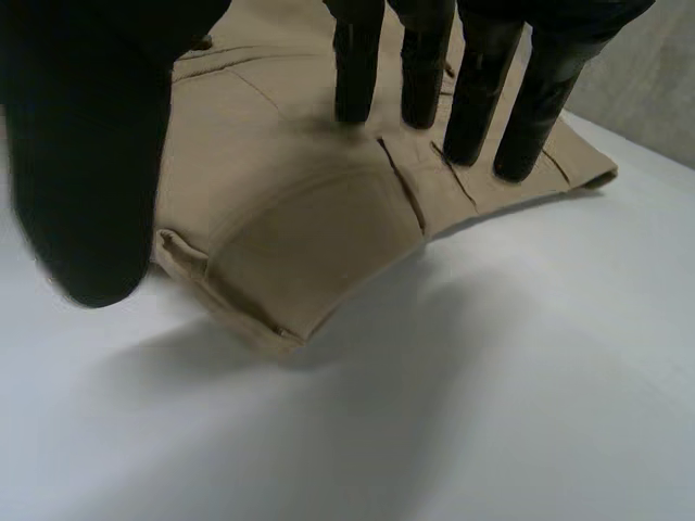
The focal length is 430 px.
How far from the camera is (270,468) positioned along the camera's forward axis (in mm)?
133

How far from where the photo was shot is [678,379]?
0.191 m

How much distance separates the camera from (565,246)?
0.255 meters

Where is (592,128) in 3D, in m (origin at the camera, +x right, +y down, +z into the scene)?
(0.368, -0.190, 0.628)

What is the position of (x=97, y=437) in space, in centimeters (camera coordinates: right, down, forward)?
(-7.7, 5.7, 13.3)

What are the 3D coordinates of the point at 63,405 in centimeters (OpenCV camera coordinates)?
(-9.1, 4.8, 13.8)

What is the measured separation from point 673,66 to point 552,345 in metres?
0.587

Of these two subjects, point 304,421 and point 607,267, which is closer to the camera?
point 304,421

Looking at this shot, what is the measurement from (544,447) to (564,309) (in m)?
0.080

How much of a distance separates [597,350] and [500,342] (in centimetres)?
4.9

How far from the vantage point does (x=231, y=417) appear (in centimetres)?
14.3

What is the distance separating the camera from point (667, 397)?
182 millimetres

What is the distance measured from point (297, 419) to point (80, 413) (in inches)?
2.75

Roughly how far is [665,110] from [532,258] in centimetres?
52.2

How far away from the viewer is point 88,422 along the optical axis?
0.135 meters

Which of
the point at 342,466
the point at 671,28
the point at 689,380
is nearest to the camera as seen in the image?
the point at 342,466

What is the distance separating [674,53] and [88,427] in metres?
0.742

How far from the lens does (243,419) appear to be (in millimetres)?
143

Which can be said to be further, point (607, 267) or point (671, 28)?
point (671, 28)

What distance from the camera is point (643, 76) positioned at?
1.930 ft

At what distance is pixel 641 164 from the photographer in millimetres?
551

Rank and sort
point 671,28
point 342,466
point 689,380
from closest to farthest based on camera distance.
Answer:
point 342,466, point 689,380, point 671,28

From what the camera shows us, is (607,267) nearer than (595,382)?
No
